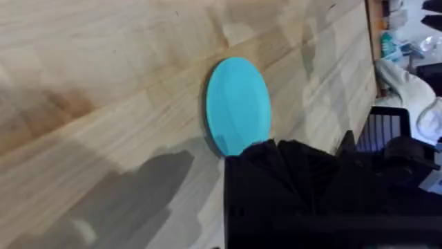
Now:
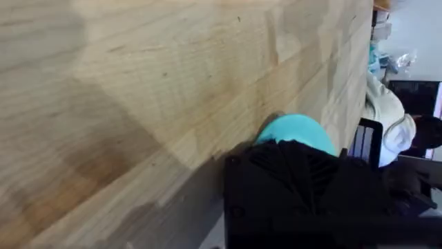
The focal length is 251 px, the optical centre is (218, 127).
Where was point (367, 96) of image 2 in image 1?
[388, 84]
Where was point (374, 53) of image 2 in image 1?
[393, 42]
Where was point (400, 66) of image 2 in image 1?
[425, 50]
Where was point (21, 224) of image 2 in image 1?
[24, 130]
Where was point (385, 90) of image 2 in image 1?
[409, 76]
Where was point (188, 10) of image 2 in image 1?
[128, 10]
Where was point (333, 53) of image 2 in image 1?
[306, 39]
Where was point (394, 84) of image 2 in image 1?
[422, 69]
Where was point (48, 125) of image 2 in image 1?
[36, 76]
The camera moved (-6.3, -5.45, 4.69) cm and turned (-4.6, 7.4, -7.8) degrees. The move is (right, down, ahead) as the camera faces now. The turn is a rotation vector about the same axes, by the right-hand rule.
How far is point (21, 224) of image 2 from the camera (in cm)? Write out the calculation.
Match in image 1: (24, 130)
Lens distortion: small
Without the rotation = (24, 130) rotated by (4.6, -7.4, 7.8) degrees = (-32, 77)
Shift in y = 77 - 224 = -147 px
Pixels from centre = 77 - 127 = -50 px
Depth = (focal length * move down - pixels from centre * move ahead) / shift = (251 * (-5.45) - (-50) * 4.69) / (-147) = (-1367.95 - (-234.5)) / (-147) = -1133.45 / (-147) = 7.7 cm
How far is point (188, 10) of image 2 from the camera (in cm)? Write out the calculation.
Match in image 1: (128, 10)
Lens distortion: small
Without the rotation = (128, 10) rotated by (4.6, -7.4, 7.8) degrees = (105, -38)
Shift in x = 105 - 188 = -83 px
Pixels from centre = 105 - 218 = -113 px
Depth = (focal length * move right - pixels from centre * move ahead) / shift = (251 * (-6.3) - (-113) * 4.69) / (-83) = (-1581.3 - (-529.97)) / (-83) = -1051.33 / (-83) = 12.7 cm
